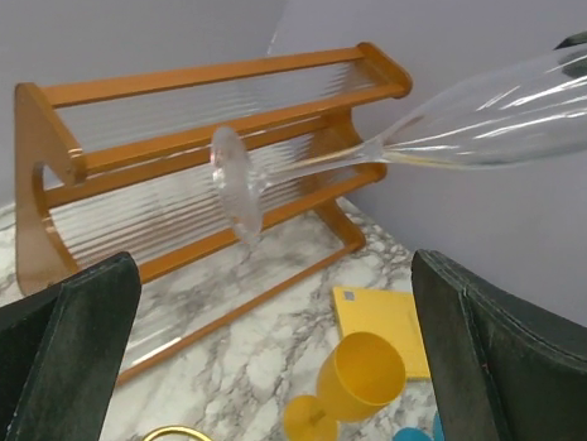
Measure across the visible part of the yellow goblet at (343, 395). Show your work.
True span ≈ 6.4 cm
Opposite edges: (320, 372), (365, 418)
Span in the image = √((365 − 320)² + (418 − 372)²) = 64 px
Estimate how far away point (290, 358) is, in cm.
67.8
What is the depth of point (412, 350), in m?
0.750
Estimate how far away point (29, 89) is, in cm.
40.2
